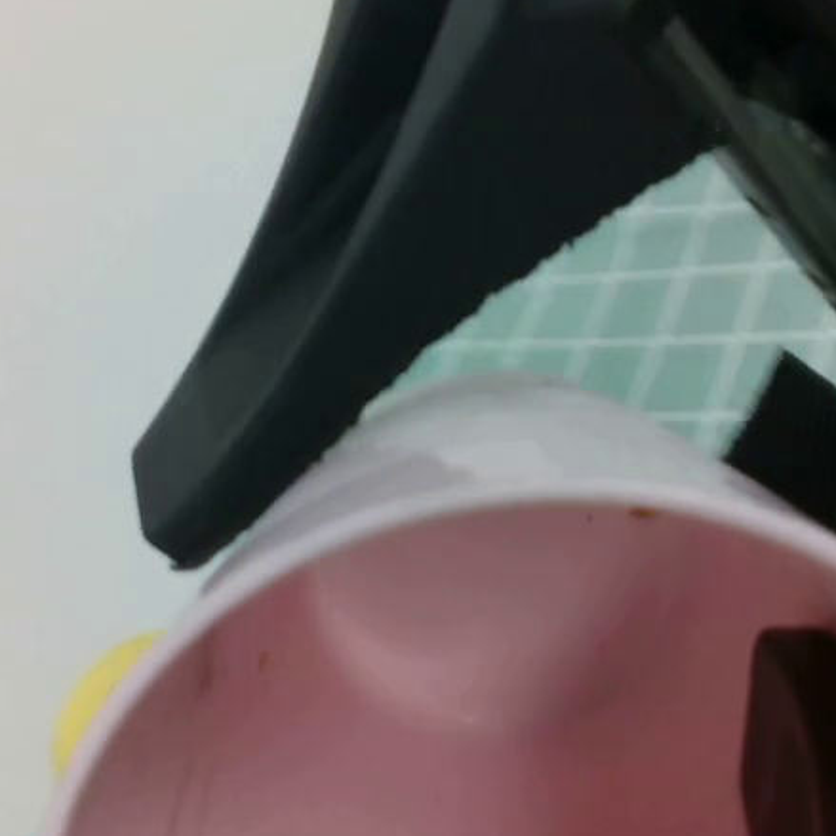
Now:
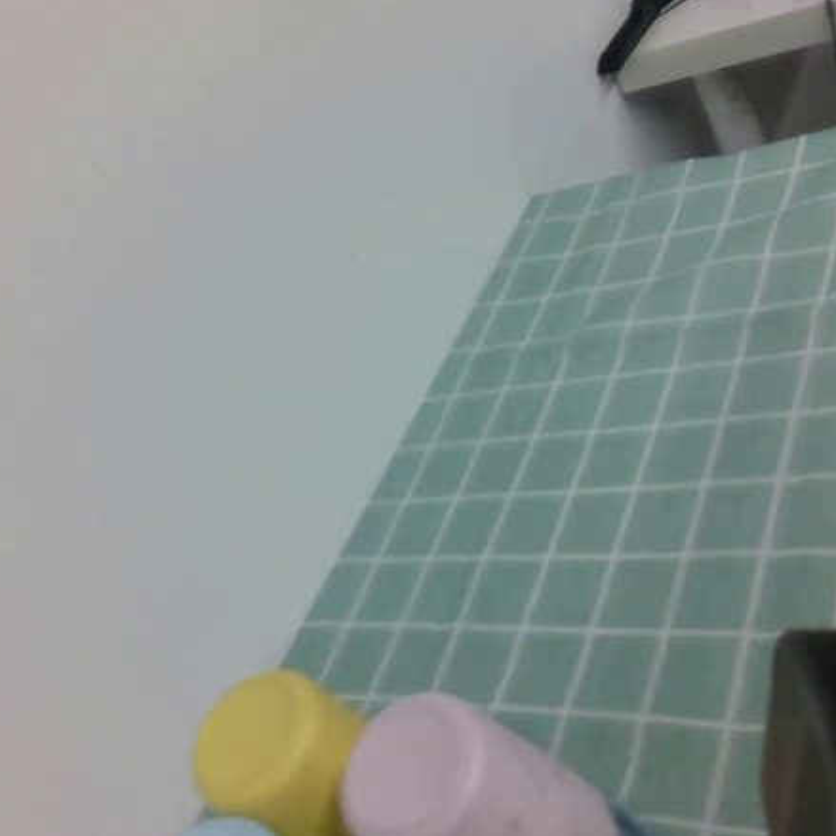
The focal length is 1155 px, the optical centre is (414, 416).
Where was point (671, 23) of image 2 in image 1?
out of view
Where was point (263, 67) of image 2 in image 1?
out of view
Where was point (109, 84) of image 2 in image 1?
out of view
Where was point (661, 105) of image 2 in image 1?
out of view
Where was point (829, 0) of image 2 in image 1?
out of view
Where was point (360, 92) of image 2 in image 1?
out of view
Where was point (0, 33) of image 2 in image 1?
out of view
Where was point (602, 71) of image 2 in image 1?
out of view
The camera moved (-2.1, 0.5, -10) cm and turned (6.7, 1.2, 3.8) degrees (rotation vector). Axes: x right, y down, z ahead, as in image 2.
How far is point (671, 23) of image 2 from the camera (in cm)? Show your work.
Same point in image 1: out of view, so can't triangulate
Depth by eye ≈ 103.1 cm
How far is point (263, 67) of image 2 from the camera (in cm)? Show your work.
Same point in image 1: out of view, so can't triangulate
Depth by eye ≈ 69.6 cm
